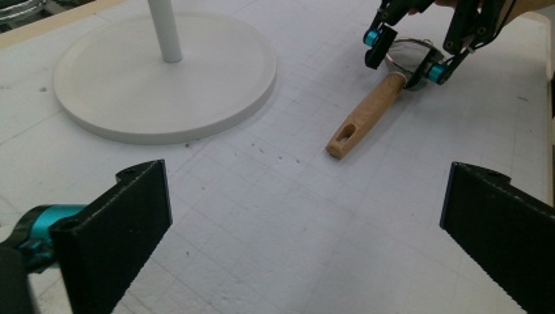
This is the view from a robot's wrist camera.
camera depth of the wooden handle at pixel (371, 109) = 24.8 cm
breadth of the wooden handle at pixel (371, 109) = 2.0 cm
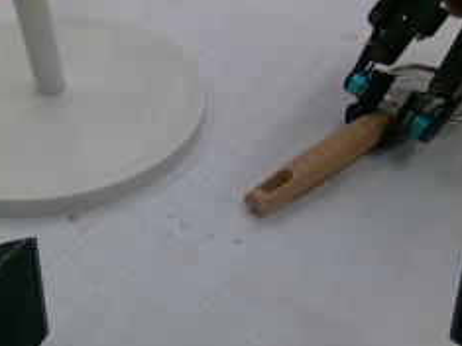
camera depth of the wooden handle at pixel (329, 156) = 25.2 cm
